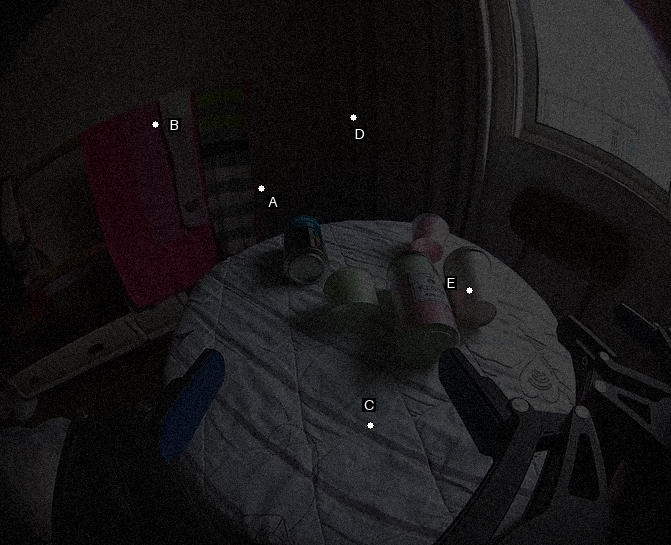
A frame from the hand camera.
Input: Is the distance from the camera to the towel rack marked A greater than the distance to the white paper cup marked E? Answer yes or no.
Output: yes
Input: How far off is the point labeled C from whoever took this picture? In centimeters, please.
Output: 20.2
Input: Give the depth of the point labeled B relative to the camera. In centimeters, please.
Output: 66.5
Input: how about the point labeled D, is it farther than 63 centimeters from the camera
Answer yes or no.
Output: yes
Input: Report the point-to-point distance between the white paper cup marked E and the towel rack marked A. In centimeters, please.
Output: 96.7
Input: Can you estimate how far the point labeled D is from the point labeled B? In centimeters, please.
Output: 85.4
